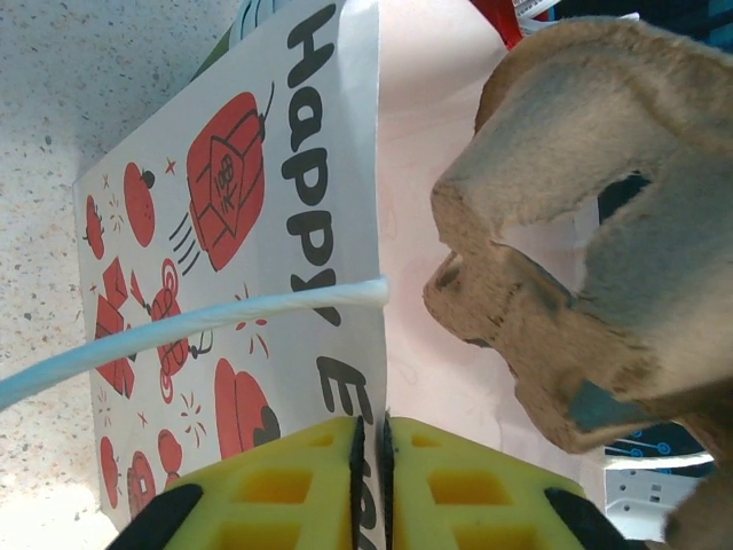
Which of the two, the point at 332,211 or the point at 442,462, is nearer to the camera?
the point at 442,462

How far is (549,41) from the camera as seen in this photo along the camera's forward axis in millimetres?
90

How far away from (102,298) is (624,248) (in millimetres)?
254

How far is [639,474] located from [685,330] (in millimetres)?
437

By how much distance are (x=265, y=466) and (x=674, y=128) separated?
0.301 feet

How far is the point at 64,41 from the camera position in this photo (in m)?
0.273

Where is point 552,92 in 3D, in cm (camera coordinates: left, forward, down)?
(-3.7, 8.9, -3.7)

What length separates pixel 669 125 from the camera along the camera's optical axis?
0.265 feet

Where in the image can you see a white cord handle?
(172, 334)

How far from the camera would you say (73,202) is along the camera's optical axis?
271 millimetres

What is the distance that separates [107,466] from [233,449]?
16.9cm

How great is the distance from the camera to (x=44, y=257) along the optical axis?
262 mm

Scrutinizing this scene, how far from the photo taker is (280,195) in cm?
11.8

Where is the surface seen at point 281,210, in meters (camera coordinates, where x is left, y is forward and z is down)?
(0.023, 0.119, -0.017)

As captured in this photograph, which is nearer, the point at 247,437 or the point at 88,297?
the point at 247,437

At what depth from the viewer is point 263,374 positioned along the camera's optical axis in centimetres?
12.7

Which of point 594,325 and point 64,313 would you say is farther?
point 64,313

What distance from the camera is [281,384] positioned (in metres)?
0.121
